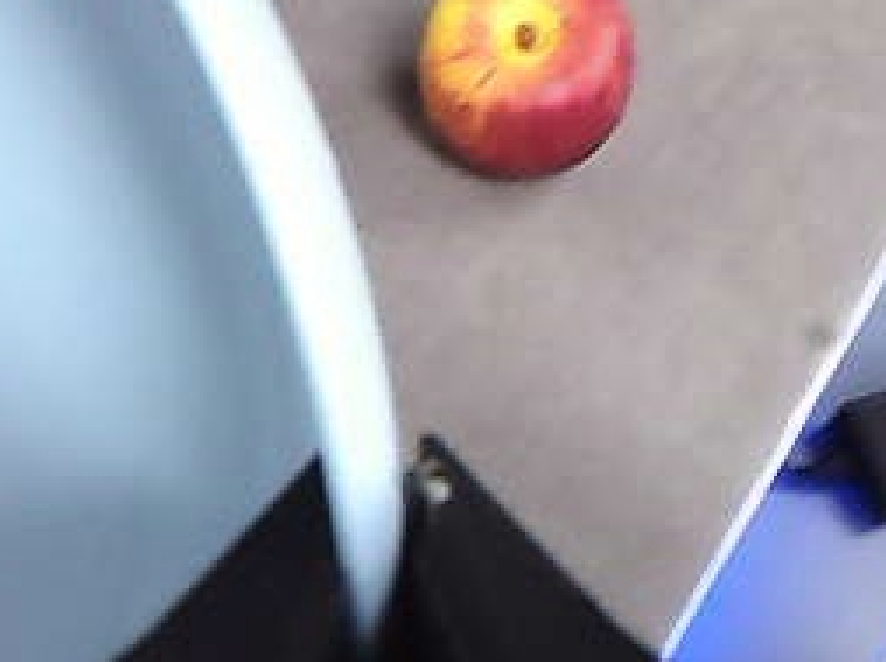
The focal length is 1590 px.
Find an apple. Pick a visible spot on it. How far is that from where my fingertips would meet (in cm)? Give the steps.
Where the fingertips would meet: pixel (382, 491), depth ≈ 13.3 cm
Apple: pixel (534, 43), depth ≈ 50.3 cm
Forward = object depth - fingertip depth = 50.3 - 13.3 = 37.0 cm
Right of the fingertips ≈ 4.8 cm
Down from the fingertips ≈ -6.7 cm
Straight-line distance = sqrt(forward^2 + right^2 + down^2) = sqrt(37.0^2 + 4.8^2 + (-6.7)^2) = 37.9 cm
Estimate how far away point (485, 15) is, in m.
0.51
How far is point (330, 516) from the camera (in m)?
0.11
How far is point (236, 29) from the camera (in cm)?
10.4
